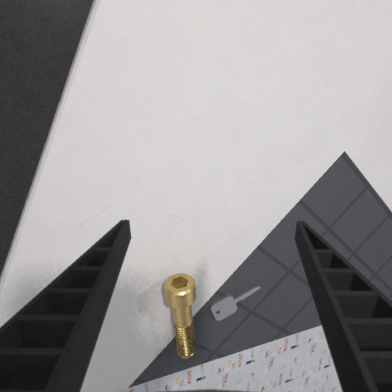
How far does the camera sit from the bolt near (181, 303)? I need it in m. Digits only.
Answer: 0.272
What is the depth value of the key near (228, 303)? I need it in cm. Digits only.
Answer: 32.1
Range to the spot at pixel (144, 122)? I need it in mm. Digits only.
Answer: 227
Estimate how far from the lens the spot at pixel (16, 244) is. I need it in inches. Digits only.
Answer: 9.3
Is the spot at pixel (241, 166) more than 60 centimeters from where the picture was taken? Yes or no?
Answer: no
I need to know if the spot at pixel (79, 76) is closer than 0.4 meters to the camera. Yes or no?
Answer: yes
